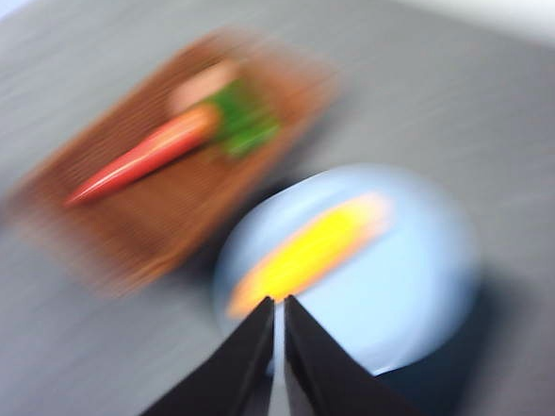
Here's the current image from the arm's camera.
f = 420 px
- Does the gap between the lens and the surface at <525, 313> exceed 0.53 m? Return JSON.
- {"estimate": false}
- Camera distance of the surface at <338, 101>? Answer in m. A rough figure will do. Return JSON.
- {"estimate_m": 0.55}
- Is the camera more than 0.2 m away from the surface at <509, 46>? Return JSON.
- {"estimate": true}
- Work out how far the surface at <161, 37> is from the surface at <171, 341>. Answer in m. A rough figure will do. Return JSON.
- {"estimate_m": 0.47}
